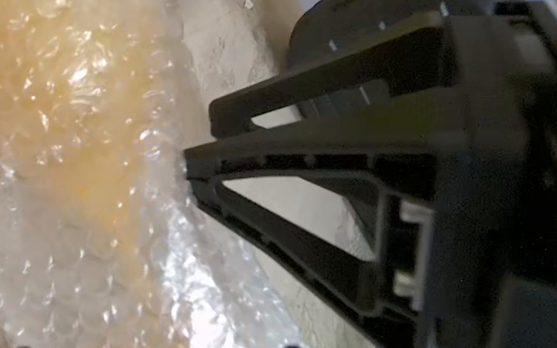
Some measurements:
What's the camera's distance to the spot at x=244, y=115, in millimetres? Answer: about 172 millimetres
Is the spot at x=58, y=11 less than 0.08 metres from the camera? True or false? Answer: false
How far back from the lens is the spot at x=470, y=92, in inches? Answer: about 4.7 inches
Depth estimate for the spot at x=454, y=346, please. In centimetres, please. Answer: about 13.2 centimetres
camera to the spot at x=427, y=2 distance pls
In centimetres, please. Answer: about 29.7 centimetres
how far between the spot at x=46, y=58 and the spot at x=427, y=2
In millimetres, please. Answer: about 235 millimetres
